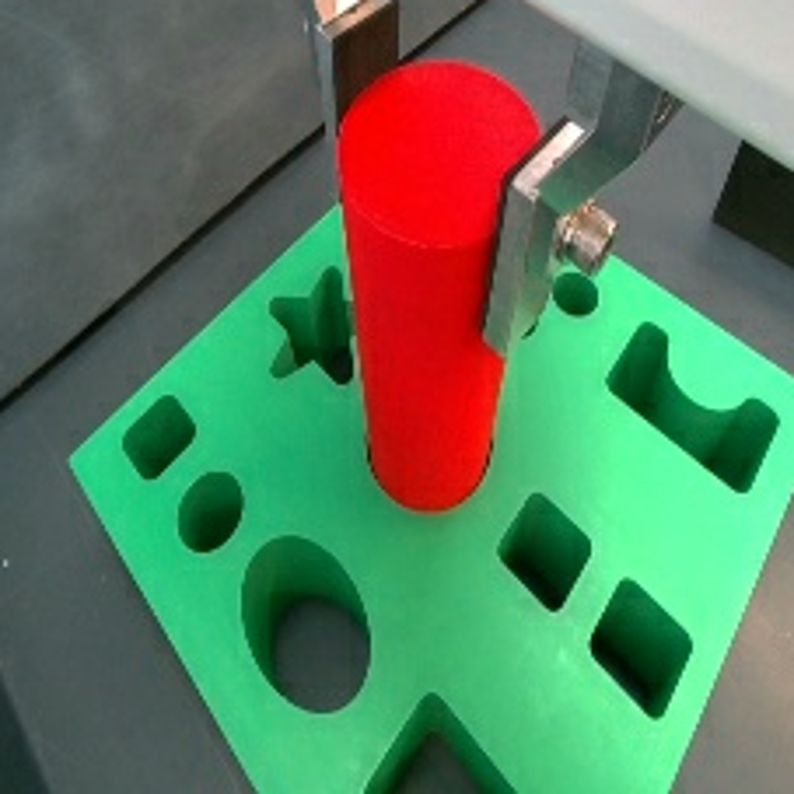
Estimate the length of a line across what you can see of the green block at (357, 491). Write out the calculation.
Physical size ~ 25.1 cm
Edges: (132, 399), (731, 645)
Apparent size = sqrt((731 - 132)**2 + (645 - 399)**2) = 648 px
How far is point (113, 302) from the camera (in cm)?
34.4
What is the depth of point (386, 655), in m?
0.19
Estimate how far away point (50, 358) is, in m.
0.32
